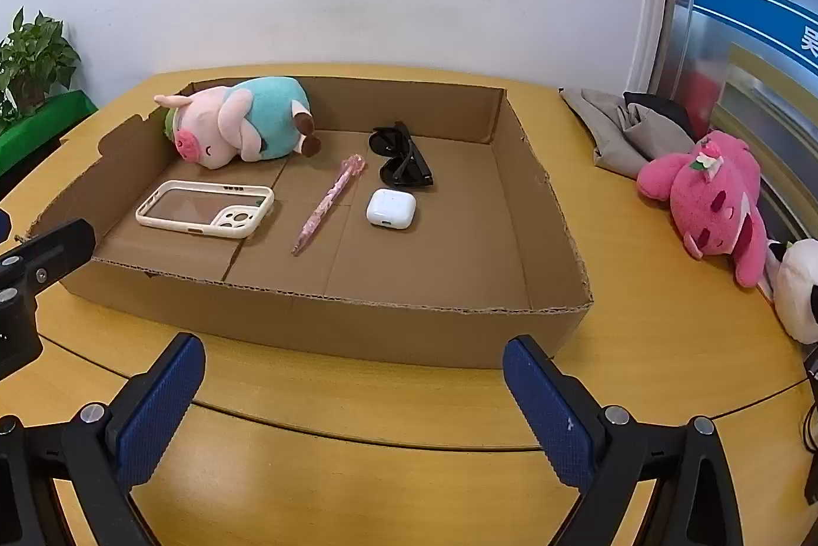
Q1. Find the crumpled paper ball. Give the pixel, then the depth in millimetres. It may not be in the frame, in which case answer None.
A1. None

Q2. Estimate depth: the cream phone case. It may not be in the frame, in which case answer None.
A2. 358mm.

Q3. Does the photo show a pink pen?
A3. Yes.

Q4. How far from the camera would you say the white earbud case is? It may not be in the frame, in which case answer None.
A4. 330mm.

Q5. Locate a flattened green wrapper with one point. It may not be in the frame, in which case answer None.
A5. None

